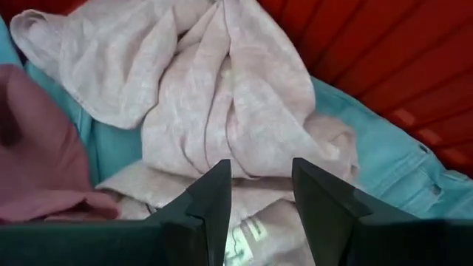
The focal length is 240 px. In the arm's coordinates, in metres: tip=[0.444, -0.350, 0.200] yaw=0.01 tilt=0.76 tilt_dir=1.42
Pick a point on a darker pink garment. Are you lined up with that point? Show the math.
Darker pink garment: pixel (45, 185)
Spot straight below the gripper: (235, 196)
Gap right in the image: about -0.145 m
Gap up in the image: about 0.008 m
Image right, in the arm's axes = (cos(yaw), sin(yaw)) = (cos(0.01), sin(0.01)) = (1.000, 0.010)
Image up, in the arm's axes = (-sin(yaw), cos(yaw)) = (-0.010, 1.000)
Move = gap right * image right + gap up * image up = -0.145 * (1.000, 0.010) + 0.008 * (-0.010, 1.000) = (-0.145, 0.007) m
New position = tip + move = (0.444, -0.350) + (-0.145, 0.007) = (0.299, -0.343) m
Length of the move = sqrt((-0.145)^2 + 0.007^2) = 0.145 m
Lined up (within 0.02 m)? 0.145 >= 0.02, so no
